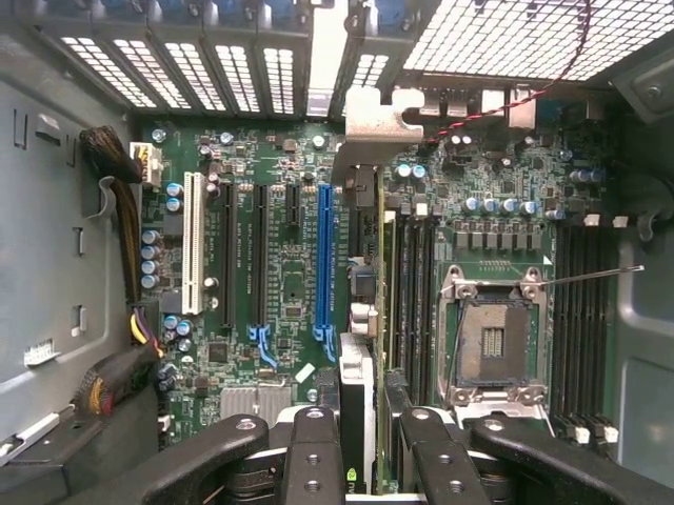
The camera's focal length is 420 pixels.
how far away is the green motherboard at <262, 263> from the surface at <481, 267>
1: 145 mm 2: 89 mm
1

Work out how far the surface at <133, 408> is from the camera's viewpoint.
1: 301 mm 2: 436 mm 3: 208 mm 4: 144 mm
3

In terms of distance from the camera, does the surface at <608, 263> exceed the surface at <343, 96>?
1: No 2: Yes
2

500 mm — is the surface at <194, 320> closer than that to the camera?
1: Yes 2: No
1

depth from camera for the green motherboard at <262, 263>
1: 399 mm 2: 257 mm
2

